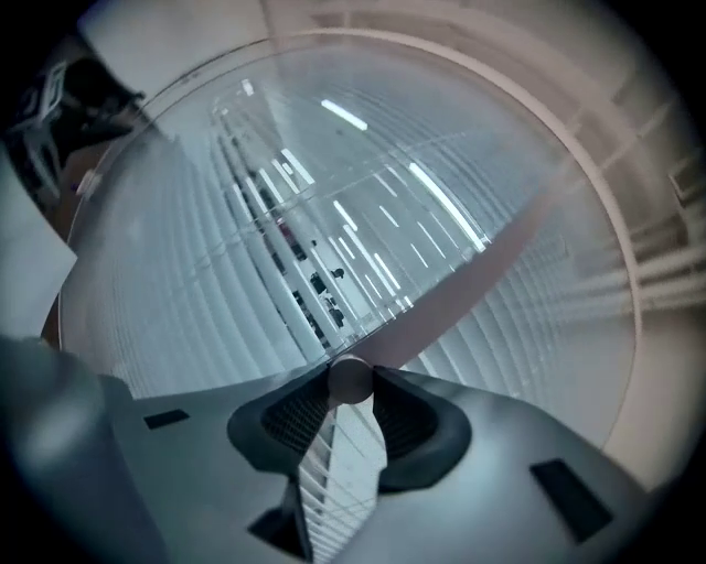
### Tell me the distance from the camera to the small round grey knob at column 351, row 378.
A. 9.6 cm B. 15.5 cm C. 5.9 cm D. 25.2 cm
A.

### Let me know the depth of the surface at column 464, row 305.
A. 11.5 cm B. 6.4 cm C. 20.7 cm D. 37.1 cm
A.

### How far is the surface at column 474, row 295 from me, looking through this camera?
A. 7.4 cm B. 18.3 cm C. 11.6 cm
C.

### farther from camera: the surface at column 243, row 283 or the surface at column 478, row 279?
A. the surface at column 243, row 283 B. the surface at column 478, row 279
A.

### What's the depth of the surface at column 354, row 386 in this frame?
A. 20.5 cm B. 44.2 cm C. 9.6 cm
C.

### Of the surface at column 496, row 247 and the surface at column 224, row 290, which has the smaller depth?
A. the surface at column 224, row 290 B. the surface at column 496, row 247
B.

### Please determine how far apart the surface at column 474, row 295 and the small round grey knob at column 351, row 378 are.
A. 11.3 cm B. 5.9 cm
A.

